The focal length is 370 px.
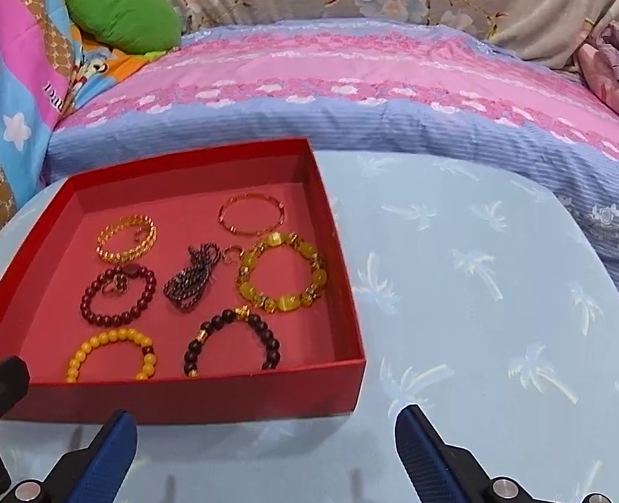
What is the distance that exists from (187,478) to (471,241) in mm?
268

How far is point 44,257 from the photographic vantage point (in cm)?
26.1

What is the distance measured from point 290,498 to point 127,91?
68.9cm

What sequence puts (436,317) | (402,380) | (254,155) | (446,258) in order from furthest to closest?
(254,155) → (446,258) → (436,317) → (402,380)

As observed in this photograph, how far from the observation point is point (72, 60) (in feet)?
1.80

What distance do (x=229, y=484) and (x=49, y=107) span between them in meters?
0.61

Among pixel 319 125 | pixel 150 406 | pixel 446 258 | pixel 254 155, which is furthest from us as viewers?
pixel 319 125

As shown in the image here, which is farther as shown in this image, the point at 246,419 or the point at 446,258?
the point at 446,258

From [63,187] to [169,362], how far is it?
22.0 centimetres

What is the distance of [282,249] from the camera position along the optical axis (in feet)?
0.93

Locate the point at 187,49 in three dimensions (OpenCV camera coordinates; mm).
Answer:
(-296, -548, 845)

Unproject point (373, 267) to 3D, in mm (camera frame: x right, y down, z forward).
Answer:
(46, 10, 266)

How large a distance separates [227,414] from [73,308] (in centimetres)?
16.3

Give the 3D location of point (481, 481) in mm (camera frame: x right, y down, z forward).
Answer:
(41, 49, 66)

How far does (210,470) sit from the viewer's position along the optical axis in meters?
0.16

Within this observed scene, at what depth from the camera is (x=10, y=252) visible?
12.08 inches

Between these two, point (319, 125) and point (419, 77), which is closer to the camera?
point (319, 125)

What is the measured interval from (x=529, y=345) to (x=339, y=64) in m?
0.59

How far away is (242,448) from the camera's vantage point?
168mm

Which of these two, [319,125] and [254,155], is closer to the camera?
[254,155]

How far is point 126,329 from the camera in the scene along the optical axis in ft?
0.72

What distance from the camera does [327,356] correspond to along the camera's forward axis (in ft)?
0.68

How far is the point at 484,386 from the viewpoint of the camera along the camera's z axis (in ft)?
0.63
